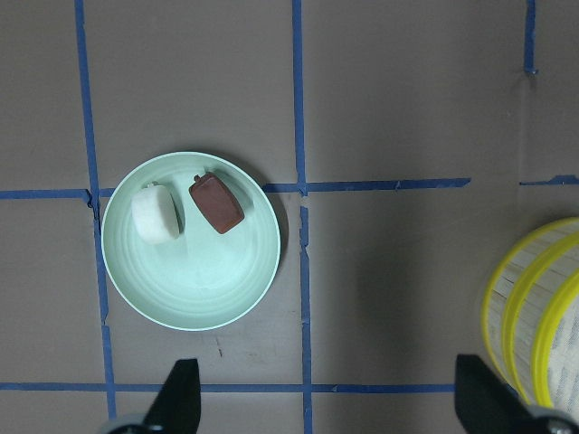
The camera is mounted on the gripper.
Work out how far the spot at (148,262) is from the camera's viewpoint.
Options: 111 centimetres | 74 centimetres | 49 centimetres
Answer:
49 centimetres
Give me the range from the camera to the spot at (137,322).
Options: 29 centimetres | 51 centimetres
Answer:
51 centimetres
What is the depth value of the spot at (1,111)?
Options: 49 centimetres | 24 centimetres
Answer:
49 centimetres
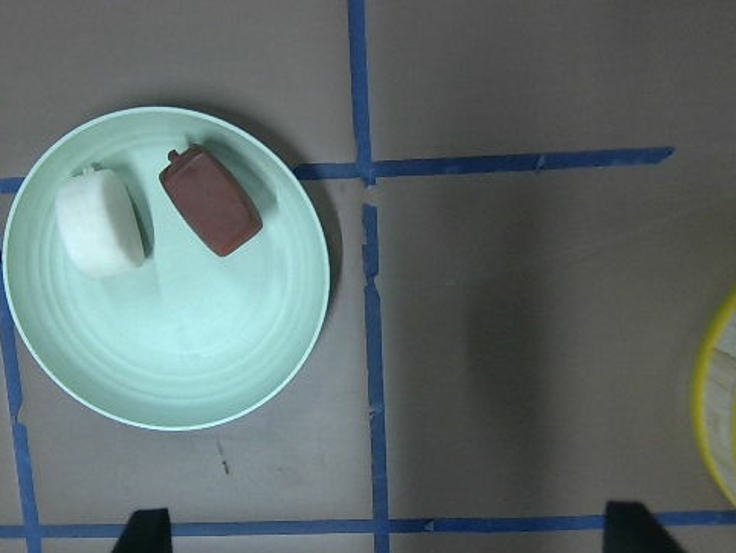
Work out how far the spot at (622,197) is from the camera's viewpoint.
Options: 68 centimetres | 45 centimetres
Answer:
45 centimetres
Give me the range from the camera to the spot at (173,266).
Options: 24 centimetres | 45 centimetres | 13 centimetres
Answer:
45 centimetres
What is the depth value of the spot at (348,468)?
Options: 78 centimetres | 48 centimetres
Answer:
48 centimetres
